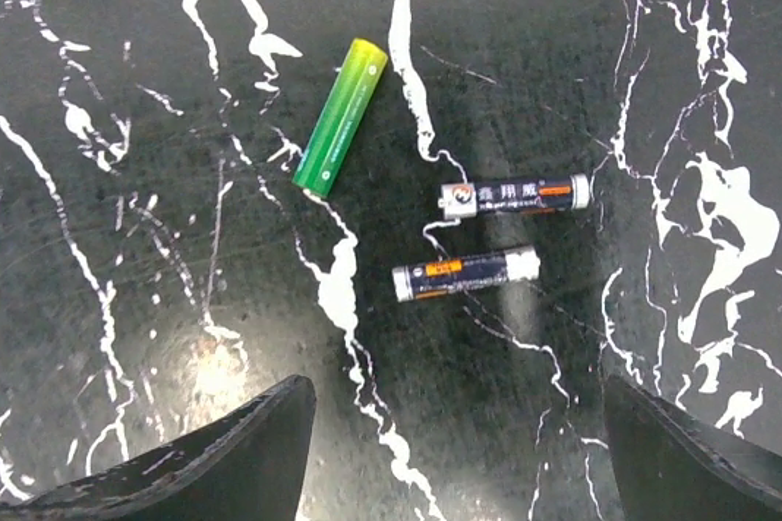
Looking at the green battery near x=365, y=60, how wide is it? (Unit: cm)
Approx. 1.0cm
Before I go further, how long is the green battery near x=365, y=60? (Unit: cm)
Approx. 4.2cm
